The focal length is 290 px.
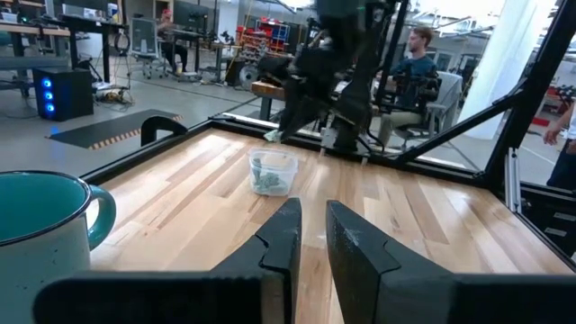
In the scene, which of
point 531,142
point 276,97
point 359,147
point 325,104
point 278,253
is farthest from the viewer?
point 531,142

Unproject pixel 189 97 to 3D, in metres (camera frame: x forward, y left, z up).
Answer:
(4.553, 1.581, 1.054)

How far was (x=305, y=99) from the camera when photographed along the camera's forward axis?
42.8 cm

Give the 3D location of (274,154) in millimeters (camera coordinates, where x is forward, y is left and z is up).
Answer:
(598, 33, 22)

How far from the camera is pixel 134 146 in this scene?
8.615 feet

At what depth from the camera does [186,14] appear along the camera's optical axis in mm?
4648

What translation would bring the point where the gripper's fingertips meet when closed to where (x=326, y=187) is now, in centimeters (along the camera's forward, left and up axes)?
(46.2, -6.0, -2.5)

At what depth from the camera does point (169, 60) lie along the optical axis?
16.131ft

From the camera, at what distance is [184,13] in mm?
4640

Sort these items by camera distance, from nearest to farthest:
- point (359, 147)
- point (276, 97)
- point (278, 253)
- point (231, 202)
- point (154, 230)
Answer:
point (278, 253) → point (154, 230) → point (231, 202) → point (359, 147) → point (276, 97)

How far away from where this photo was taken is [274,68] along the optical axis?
44.6 cm

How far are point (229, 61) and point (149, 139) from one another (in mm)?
4646

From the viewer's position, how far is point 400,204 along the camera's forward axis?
55.2cm

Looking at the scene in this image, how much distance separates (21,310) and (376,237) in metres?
0.276

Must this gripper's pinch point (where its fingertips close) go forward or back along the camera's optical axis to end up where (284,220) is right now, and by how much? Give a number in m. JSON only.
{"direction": "back", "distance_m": 0.022}

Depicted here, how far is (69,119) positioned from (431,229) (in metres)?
3.591

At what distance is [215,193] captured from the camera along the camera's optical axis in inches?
18.85

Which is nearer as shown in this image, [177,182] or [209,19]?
[177,182]

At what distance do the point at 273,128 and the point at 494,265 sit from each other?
23.33 inches

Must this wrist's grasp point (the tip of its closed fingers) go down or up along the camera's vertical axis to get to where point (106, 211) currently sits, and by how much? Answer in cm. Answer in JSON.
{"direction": "down", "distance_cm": 3.1}

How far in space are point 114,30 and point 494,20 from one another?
4.880 meters

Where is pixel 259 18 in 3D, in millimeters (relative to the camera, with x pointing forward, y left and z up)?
(4563, 484, 2306)

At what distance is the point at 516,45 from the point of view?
3491mm

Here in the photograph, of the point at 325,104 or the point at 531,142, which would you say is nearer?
the point at 325,104

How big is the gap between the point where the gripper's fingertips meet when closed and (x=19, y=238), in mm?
214

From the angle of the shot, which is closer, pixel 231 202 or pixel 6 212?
pixel 6 212
